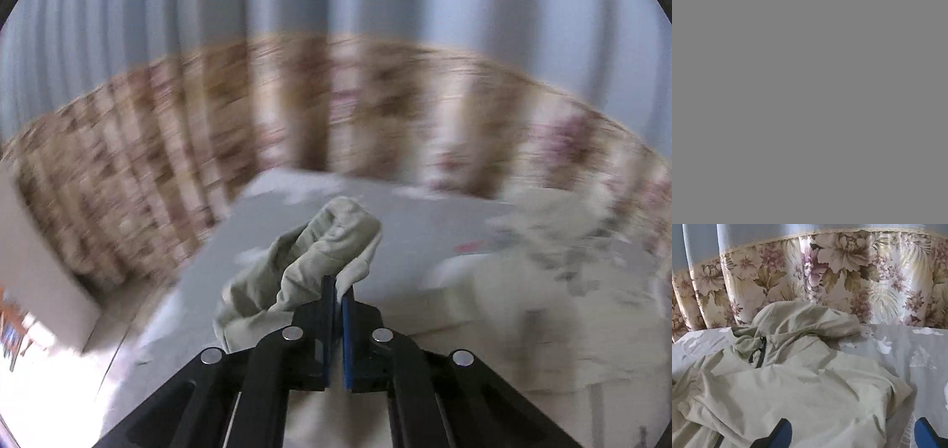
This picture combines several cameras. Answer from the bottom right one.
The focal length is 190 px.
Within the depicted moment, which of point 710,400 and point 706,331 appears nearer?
point 710,400

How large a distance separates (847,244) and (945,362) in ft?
1.280

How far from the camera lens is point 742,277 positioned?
0.541m

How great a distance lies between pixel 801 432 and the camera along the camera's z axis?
21.7cm

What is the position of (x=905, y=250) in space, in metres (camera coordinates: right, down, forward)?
(0.217, -0.221, 0.391)

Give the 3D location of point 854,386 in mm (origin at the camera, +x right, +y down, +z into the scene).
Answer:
(61, 69, 250)

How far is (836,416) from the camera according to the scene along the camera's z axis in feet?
0.721

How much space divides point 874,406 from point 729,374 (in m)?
0.288

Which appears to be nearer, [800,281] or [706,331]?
[800,281]

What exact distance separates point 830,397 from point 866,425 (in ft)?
0.244

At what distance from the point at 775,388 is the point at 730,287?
0.403 metres

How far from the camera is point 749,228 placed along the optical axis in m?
0.480

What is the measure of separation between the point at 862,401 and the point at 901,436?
69mm

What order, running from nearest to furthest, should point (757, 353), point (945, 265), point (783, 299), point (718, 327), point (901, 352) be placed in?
point (901, 352) < point (757, 353) < point (945, 265) < point (783, 299) < point (718, 327)

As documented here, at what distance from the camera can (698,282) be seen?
23.44 inches

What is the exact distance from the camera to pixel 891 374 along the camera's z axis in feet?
0.868

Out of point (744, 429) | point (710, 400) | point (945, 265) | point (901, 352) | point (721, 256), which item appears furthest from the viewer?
point (721, 256)

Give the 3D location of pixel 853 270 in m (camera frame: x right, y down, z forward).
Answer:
(0.118, -0.196, 0.522)

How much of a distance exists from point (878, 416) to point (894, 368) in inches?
5.28

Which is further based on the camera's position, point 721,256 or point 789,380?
point 721,256

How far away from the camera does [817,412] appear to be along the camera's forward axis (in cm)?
23.4

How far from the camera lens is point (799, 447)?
0.198 m

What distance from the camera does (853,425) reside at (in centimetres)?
19.0
